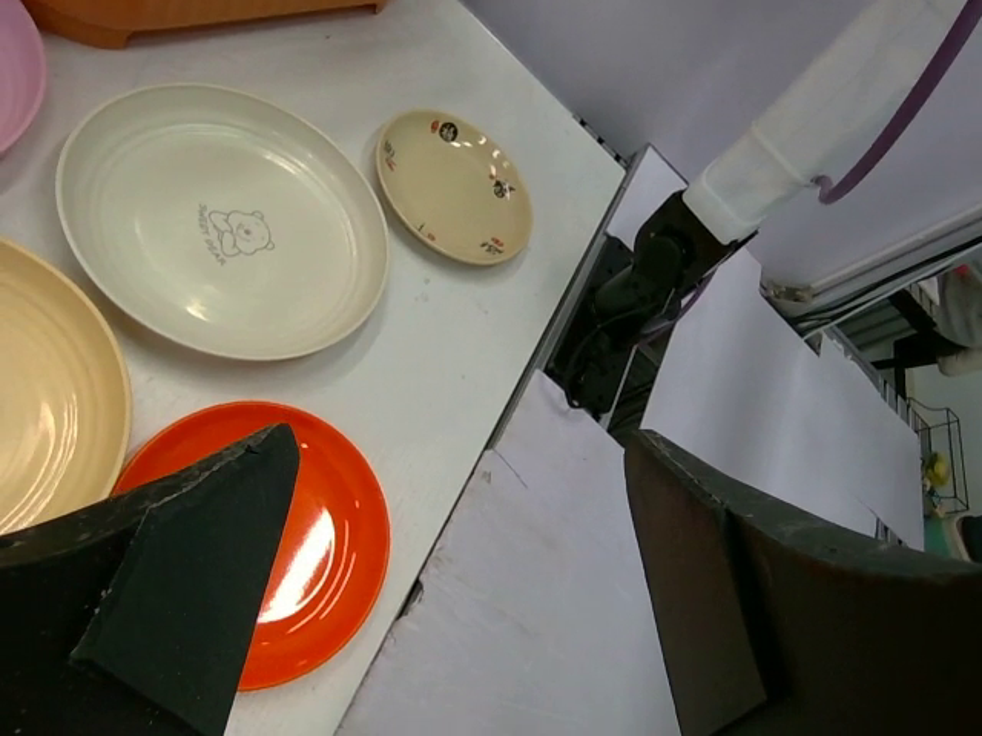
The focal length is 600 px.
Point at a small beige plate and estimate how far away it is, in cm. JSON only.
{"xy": [456, 184], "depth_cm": 52.5}
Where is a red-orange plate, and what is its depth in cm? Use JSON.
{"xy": [306, 568], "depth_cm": 34.1}
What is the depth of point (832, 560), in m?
0.068
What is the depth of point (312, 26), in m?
0.503
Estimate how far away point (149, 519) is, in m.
0.088
